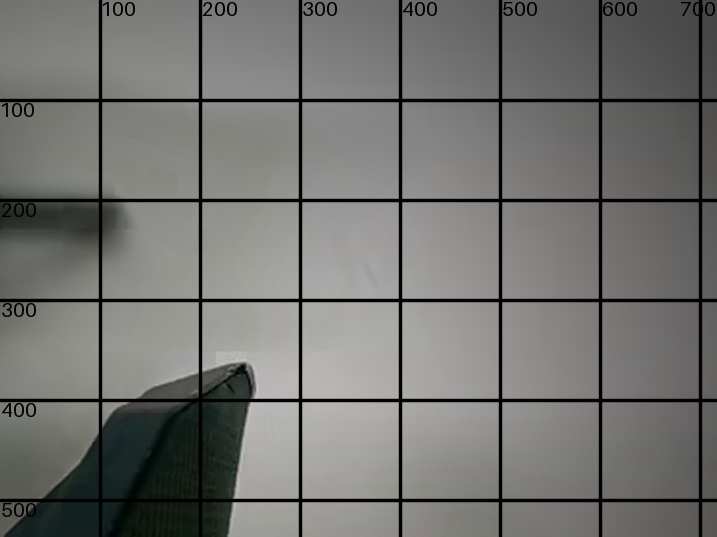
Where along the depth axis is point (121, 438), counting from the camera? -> 7.4 cm
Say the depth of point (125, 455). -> 7.2 cm
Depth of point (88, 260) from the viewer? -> 23.1 cm
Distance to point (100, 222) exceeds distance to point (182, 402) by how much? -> 16.4 cm
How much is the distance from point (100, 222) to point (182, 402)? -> 17.7 cm
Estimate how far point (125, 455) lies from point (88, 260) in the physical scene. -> 17.0 cm
